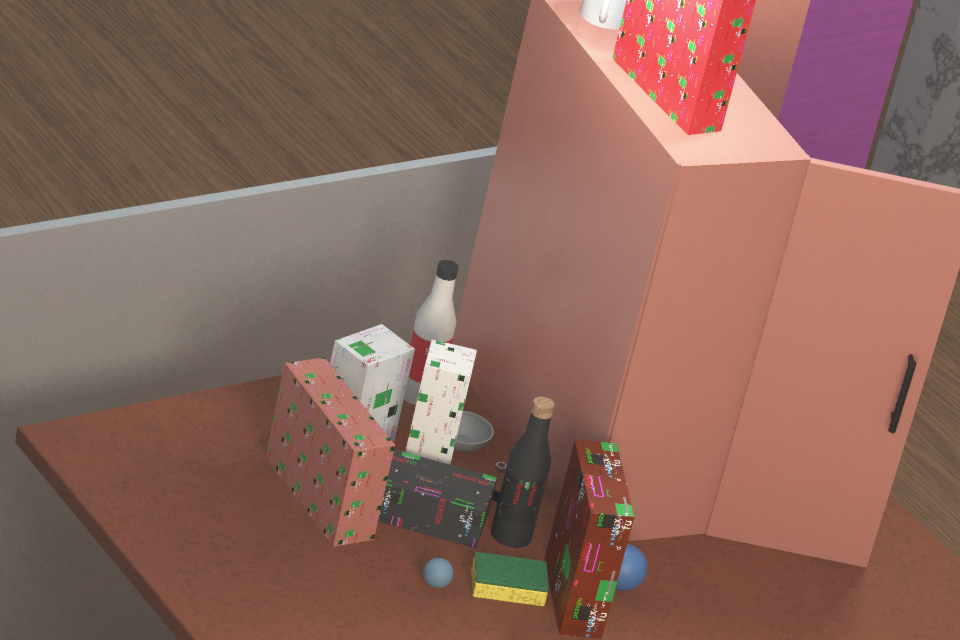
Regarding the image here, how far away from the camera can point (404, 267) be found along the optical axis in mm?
6023

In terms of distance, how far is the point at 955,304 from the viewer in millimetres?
7657

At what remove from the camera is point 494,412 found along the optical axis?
18.787 ft

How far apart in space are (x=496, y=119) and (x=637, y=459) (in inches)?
100.67

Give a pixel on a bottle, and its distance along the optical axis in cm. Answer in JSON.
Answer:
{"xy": [432, 324], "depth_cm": 564.4}

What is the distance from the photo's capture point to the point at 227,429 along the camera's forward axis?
5.57 m

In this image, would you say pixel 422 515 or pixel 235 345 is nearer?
pixel 422 515

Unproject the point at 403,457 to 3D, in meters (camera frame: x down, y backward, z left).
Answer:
(0.196, -5.478, 0.109)

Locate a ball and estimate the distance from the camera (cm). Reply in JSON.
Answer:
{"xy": [438, 573], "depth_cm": 531.9}

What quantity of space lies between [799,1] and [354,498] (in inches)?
40.27

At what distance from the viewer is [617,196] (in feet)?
17.48

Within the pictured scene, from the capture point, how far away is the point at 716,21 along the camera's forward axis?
514.5 centimetres

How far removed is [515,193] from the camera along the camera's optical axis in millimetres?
5615

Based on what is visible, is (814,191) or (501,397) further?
(501,397)

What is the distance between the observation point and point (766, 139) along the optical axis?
527.2cm

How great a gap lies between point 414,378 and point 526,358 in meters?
0.18

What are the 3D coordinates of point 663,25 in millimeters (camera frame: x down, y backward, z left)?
(-402, -5257, -251)

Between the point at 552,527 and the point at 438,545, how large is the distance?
0.16 m
